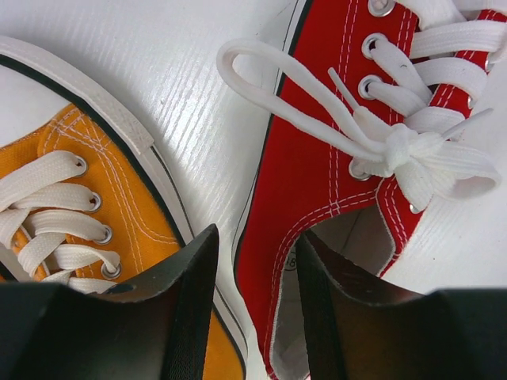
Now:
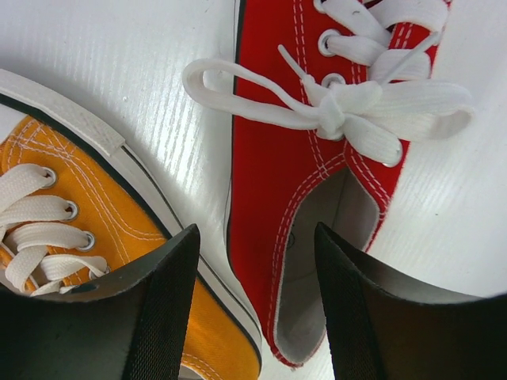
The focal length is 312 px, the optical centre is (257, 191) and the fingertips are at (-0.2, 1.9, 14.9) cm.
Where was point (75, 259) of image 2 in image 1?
[92, 251]
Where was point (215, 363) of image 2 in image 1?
[206, 374]
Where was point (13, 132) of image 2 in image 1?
[54, 117]
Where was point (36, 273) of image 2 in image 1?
[49, 260]
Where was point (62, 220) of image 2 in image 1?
[85, 211]
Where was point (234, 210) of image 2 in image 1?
[249, 223]
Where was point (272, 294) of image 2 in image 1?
[270, 315]
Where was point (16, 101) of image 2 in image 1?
[63, 88]
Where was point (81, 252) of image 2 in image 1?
[98, 245]
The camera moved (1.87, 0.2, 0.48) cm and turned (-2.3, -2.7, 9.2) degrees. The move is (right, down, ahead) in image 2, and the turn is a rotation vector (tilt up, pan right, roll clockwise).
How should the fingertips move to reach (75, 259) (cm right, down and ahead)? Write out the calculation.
In image 1: (92, 251)
Lens distortion: small
With the camera's turn undone = (92, 251) rotated by (2.3, 2.7, -9.2) degrees = (122, 261)
Disparity in x = 122 - 75 = 47 px
Pixels from centre = 122 - 257 = -135 px
Depth = (focal length * move right - pixels from centre * move ahead) / disparity = (312 * 1.87 - (-135) * 0.48) / 47 = (583.44 - (-64.8)) / 47 = 648.24 / 47 = 13.8 cm
Right of the camera: about -8.2 cm
Down from the camera: about 3.1 cm
From the fingertips = (right, down, depth) - fingertips = (-8.2, 3.1, 13.8) - (-0.2, 1.9, 14.9) = (-8.0, 1.2, -1.1) cm
Between the fingers? no
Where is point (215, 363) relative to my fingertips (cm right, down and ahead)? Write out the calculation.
In image 1: (206, 374)
Lens distortion: small
With the camera's turn undone = (206, 374) rotated by (2.3, 2.7, -9.2) degrees = (250, 361)
Disparity in x = 250 - 215 = 35 px
Pixels from centre = 250 - 257 = -7 px
Depth = (focal length * move right - pixels from centre * move ahead) / disparity = (312 * 1.87 - (-7) * 0.48) / 35 = (583.44 - (-3.36)) / 35 = 586.8 / 35 = 16.8 cm
Right of the camera: about -2.3 cm
Down from the camera: about 9.5 cm
From the fingertips = (right, down, depth) - fingertips = (-2.3, 9.5, 16.8) - (-0.2, 1.9, 14.9) = (-2.1, 7.6, 1.9) cm
Between the fingers? no
